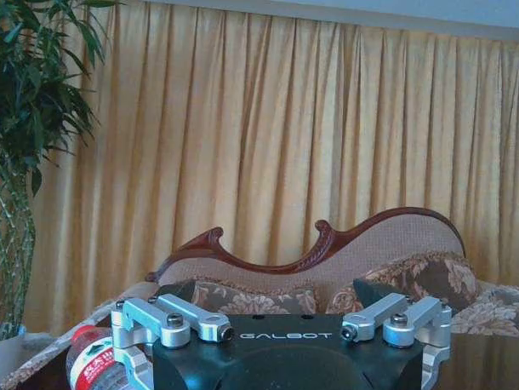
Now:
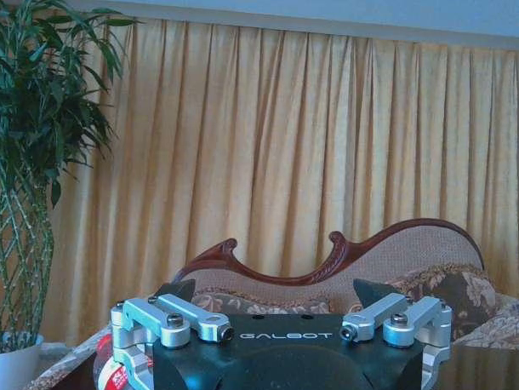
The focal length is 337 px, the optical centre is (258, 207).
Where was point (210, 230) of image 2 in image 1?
[196, 218]
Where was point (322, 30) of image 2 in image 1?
[312, 15]
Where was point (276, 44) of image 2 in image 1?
[264, 30]
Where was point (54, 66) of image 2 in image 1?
[31, 49]
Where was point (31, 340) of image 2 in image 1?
[13, 330]
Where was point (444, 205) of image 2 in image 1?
[429, 194]
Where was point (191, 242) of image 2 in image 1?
[176, 230]
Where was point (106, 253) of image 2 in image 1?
[91, 242]
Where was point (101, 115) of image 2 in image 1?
[83, 101]
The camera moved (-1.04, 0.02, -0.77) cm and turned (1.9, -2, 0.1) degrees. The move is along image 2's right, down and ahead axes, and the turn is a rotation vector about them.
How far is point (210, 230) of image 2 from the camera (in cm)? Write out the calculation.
In image 1: (196, 218)
Lens distortion: small
Without the rotation = (196, 218) rotated by (-1.9, 2, -0.1) degrees = (208, 229)
Disparity in x = 208 - 210 = -2 px, too small to triangulate
Depth: about 231.6 cm
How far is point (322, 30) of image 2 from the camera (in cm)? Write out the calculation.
In image 1: (312, 15)
Lens distortion: small
Without the rotation = (312, 15) rotated by (-1.9, 2, -0.1) degrees = (323, 28)
Disparity in y = 28 - 30 = -2 px, too small to triangulate
Depth: about 232.5 cm
